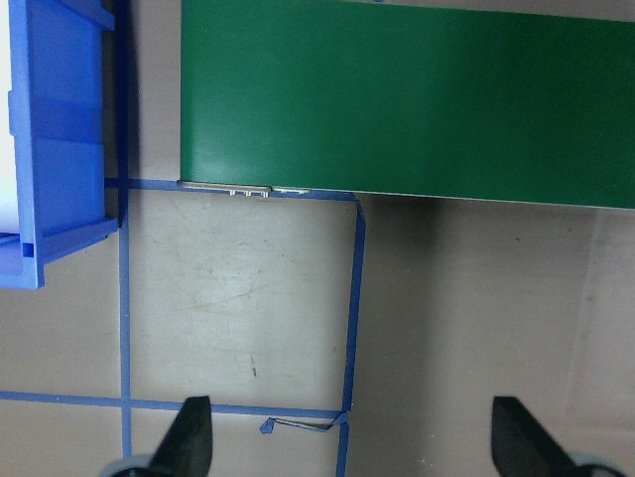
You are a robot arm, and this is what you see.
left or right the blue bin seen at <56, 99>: left
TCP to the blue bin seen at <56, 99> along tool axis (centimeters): 21.4
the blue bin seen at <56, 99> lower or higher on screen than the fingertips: higher
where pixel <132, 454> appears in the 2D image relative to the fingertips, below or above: below
